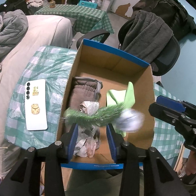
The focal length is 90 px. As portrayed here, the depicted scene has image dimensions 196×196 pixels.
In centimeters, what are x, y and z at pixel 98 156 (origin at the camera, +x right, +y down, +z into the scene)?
(0.5, 16.8, 23.0)

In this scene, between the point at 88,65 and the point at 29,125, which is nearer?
the point at 29,125

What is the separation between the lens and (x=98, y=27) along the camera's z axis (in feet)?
3.606

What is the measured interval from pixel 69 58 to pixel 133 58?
22.4 centimetres

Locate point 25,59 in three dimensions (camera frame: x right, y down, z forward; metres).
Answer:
(-0.531, -0.295, 0.491)

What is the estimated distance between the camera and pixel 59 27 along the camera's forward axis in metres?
0.668

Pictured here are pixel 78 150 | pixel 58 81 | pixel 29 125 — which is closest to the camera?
pixel 78 150

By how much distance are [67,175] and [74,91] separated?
3.466ft

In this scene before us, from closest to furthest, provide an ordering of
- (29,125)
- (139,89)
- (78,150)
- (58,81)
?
(78,150) < (29,125) < (58,81) < (139,89)

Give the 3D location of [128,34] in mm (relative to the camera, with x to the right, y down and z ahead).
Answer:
(223, -443, 511)

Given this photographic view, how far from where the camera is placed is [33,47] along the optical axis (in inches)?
20.60

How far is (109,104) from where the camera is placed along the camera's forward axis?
28.3cm

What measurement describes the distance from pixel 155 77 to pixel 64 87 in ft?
3.620

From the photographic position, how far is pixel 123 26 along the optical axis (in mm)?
478

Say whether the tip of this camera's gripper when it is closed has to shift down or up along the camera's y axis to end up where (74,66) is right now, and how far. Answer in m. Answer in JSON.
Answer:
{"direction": "up", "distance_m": 0.116}

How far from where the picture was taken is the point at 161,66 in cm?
52.5

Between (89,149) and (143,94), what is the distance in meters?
0.229

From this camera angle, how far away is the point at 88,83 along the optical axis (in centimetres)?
23.4

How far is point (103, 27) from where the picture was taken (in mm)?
1141

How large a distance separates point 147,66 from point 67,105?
0.910 feet

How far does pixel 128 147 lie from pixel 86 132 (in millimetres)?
148

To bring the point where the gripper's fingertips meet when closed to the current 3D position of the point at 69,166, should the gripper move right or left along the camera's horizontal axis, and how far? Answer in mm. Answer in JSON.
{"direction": "left", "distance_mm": 42}

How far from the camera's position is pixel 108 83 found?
0.325 meters

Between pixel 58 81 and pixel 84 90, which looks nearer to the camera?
pixel 84 90

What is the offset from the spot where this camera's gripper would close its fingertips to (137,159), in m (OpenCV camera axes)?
(0.041, 0.007, -0.073)

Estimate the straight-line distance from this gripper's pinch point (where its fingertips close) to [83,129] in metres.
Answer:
0.089
